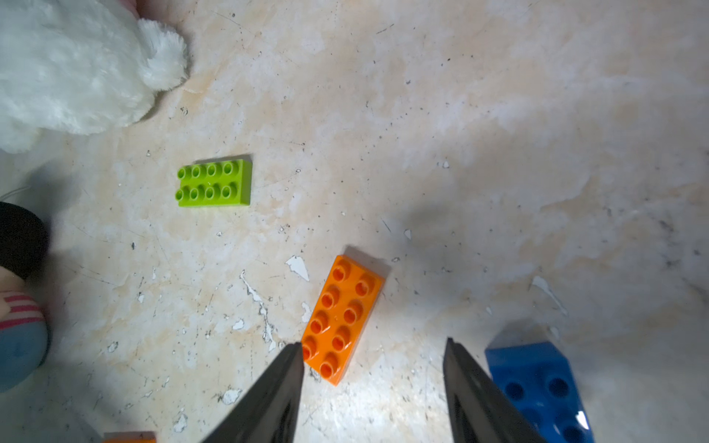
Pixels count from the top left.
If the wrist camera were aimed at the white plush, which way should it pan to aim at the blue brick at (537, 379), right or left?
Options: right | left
right
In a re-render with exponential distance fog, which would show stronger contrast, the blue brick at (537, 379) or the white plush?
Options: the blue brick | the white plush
the blue brick
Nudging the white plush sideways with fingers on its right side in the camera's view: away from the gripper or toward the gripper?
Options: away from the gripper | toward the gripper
away from the gripper
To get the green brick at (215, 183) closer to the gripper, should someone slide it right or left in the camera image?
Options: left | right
right
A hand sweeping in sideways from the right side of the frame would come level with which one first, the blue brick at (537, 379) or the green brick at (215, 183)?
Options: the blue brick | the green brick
the blue brick
